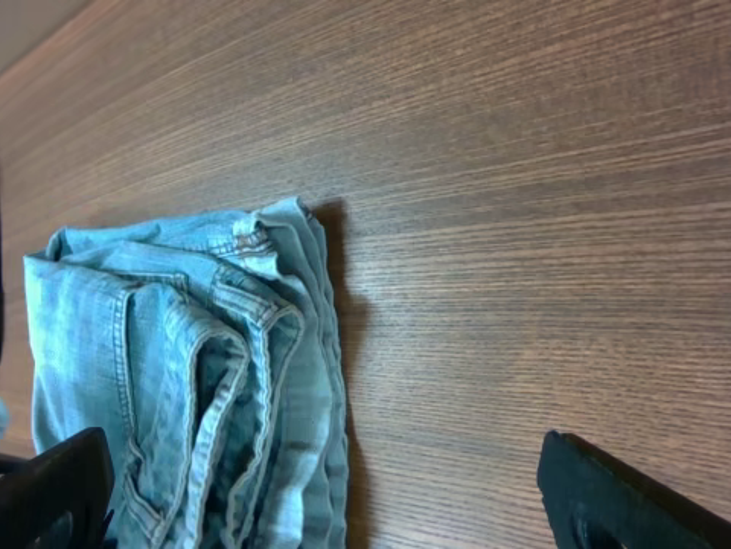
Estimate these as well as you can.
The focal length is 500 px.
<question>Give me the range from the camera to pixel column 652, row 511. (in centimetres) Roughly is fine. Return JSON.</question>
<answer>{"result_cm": 7}</answer>
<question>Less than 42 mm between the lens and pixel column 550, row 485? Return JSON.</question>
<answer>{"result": false}</answer>
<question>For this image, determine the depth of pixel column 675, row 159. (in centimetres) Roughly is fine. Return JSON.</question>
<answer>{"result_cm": 18}</answer>
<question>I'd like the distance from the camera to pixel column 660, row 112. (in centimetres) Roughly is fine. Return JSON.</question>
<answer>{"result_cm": 18}</answer>
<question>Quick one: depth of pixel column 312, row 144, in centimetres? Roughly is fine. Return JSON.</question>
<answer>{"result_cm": 27}</answer>
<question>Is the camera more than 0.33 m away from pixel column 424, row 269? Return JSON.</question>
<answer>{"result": false}</answer>
